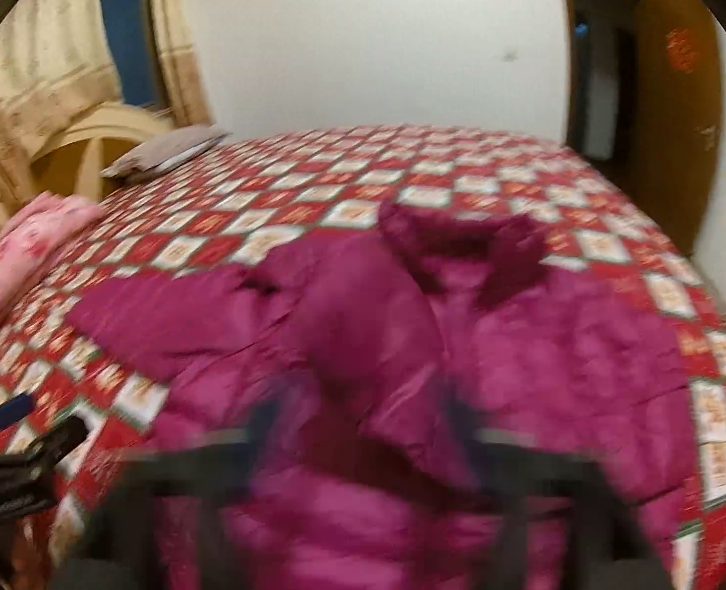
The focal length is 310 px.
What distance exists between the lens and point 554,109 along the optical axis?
1361 millimetres

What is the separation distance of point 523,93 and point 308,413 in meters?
2.03

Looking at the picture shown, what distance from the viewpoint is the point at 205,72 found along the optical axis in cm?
139.8

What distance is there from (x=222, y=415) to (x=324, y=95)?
6.264 feet

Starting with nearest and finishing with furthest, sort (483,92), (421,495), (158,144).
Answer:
(421,495)
(158,144)
(483,92)

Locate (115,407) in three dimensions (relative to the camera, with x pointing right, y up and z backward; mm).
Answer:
(-224, -101, -191)

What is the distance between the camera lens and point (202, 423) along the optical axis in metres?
0.16

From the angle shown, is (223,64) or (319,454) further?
(223,64)

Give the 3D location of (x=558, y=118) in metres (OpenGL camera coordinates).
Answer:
(1.250, 1.133, -1.387)

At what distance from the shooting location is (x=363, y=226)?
40.8cm

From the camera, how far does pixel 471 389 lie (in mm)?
172

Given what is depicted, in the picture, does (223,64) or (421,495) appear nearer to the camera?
(421,495)

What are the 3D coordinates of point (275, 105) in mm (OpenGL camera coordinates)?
(-551, 1209, -1599)

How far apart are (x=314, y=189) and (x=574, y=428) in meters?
0.54

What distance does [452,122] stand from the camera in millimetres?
1571

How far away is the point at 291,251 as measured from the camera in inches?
11.40

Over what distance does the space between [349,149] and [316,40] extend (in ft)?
4.08

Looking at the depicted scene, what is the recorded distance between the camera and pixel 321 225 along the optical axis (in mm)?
423

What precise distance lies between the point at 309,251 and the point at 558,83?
2038mm

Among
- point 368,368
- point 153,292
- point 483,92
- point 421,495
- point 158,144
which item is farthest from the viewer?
point 483,92

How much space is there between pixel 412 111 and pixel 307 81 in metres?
0.67

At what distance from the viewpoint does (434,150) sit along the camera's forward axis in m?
0.74
